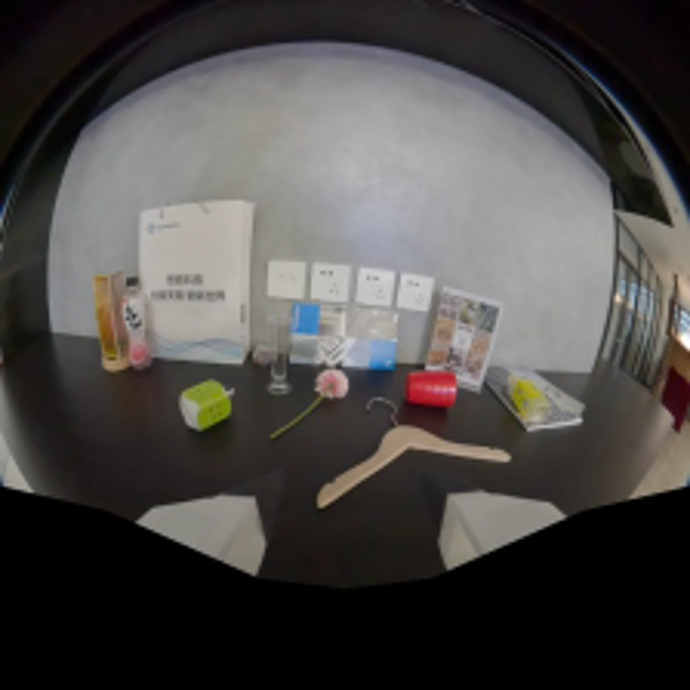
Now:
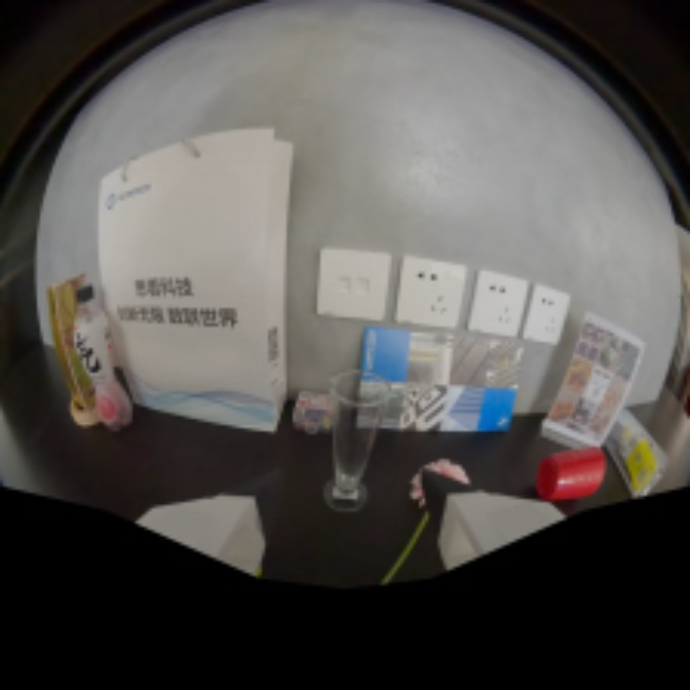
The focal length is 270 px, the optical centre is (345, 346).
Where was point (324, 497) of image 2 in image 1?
[266, 388]
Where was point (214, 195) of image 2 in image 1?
[215, 234]
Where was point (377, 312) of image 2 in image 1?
[299, 294]
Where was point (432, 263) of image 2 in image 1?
[330, 265]
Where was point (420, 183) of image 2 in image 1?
[323, 221]
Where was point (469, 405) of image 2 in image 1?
[361, 350]
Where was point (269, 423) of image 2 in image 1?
[239, 358]
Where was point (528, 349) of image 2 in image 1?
[403, 315]
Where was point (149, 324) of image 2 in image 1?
[173, 301]
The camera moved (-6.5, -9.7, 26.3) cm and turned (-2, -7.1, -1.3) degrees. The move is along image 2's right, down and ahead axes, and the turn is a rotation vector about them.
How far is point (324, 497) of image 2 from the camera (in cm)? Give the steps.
Same point in image 1: (266, 388)
Lens distortion: too large to triangulate
Depth by eye ≈ 24.8 cm
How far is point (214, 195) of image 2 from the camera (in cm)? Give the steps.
Same point in image 1: (215, 234)
Lens distortion: too large to triangulate
Depth by eye ≈ 19.9 cm
